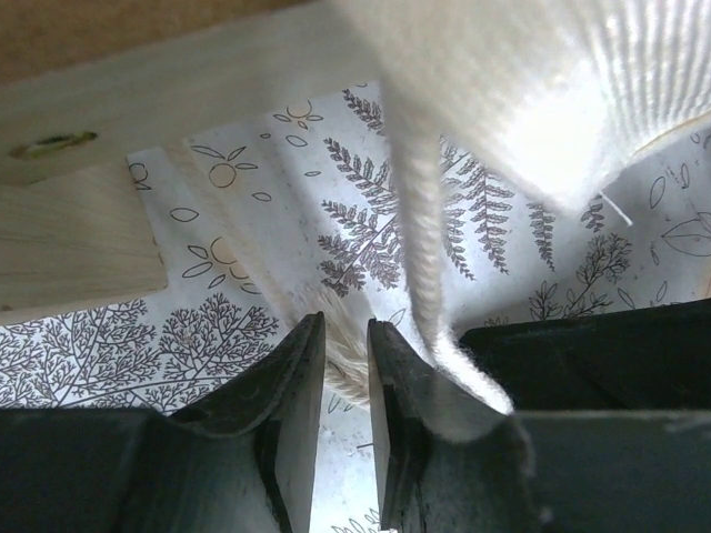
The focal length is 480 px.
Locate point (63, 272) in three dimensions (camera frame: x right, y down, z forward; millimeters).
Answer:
(-51, 1, 83)

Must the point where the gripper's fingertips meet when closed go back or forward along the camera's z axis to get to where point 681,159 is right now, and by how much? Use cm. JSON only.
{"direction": "forward", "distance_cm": 2.9}

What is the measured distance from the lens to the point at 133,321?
15.2 centimetres

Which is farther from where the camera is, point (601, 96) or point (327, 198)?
point (327, 198)

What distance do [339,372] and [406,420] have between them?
9.1 centimetres

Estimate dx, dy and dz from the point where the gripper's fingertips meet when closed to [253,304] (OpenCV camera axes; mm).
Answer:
(-31, -8, 8)

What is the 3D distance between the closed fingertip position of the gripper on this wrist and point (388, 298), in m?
0.02

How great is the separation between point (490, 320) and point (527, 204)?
43 millimetres

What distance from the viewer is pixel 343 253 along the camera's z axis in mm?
161

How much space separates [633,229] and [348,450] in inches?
5.13

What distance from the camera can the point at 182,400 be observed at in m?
0.15

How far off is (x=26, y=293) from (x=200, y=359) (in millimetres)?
89

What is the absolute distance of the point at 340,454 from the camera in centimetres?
16.0

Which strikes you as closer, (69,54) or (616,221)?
(69,54)

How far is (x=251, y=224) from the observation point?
0.16 metres

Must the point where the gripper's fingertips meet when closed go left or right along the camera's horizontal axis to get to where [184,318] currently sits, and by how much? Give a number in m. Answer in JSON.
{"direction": "left", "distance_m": 0.052}

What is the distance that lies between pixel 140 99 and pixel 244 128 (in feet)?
0.36

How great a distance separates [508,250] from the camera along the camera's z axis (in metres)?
0.17

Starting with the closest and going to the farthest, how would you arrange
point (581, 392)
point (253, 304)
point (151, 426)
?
point (151, 426)
point (581, 392)
point (253, 304)

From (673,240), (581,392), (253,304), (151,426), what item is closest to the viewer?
(151,426)

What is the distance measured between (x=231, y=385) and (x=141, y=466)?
0.06m

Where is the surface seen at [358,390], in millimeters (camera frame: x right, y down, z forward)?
(1, 42, 161)

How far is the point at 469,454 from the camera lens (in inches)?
1.59

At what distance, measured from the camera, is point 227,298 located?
0.511 feet

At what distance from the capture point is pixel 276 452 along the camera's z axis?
0.215 ft

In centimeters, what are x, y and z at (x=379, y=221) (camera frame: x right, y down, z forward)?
(0.8, -1.5, 16.3)
